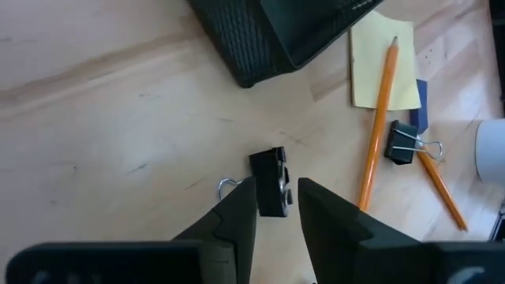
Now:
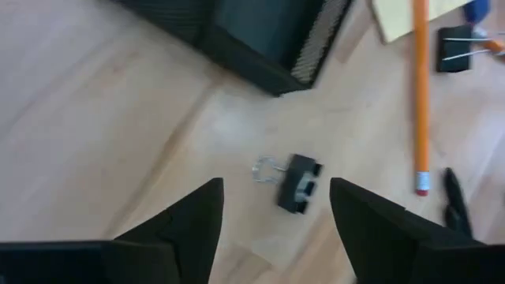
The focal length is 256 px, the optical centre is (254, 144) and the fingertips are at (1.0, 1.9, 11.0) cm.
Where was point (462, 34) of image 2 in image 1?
[409, 131]
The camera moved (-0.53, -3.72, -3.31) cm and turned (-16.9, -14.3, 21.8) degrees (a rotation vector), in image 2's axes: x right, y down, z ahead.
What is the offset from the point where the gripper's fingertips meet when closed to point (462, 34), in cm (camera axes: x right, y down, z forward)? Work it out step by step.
Same point in image 1: (409, 131)
Lens distortion: small
Without the rotation = (409, 131) rotated by (16.9, 14.3, -21.8) degrees = (499, -53)
Parallax in y = -53 − 34 = -87 px
Pixels from centre = -53 − 144 = -197 px
Depth = (focal length × move down − pixels from centre × move ahead) / parallax = (256 × (-3.72) − (-197) × (-3.31)) / (-87) = (-952.32 − 652.07) / (-87) = -1604.39 / (-87) = 18.4 cm
Right of the camera ≈ 15.1 cm
Down from the camera ≈ -8.0 cm
Offset = (right, down, depth) − fingertips = (15.1, -8.0, 18.4) − (1.0, 1.9, 11.0) = (14.1, -9.9, 7.4) cm
Is that point where the fingertips would close? no
